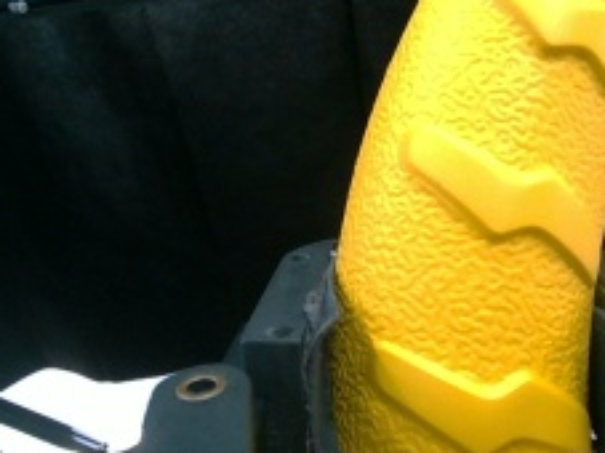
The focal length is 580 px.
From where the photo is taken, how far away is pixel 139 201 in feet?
4.160

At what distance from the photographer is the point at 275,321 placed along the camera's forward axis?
0.079 m

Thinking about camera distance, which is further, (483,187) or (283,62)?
(283,62)

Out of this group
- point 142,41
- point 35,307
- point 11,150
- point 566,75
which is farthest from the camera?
point 35,307

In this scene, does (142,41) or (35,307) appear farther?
(35,307)

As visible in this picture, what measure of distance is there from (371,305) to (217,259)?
1252 millimetres

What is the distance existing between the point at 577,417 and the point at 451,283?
1.08 inches

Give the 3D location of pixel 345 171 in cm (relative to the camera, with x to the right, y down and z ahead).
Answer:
(9.4, -11.4, 123.1)

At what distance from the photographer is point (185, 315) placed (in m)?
1.387

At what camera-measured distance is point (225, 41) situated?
1.126 m

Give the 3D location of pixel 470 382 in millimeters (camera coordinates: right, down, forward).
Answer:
(23, 21, 74)

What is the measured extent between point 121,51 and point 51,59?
4.88 inches

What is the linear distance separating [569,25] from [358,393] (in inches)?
2.25

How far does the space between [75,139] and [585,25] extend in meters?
1.246

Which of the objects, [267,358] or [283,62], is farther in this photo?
[283,62]

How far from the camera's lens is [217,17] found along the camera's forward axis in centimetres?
110.8

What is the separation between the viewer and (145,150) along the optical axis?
1218 mm

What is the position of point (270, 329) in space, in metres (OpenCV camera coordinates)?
(-0.004, 0.014, 0.077)

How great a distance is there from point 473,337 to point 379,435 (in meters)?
0.020

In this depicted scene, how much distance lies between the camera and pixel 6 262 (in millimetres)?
1377

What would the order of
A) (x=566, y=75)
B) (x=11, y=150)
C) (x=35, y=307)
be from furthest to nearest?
1. (x=35, y=307)
2. (x=11, y=150)
3. (x=566, y=75)

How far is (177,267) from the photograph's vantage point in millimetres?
1332

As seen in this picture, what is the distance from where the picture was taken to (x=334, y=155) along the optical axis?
1.216 meters
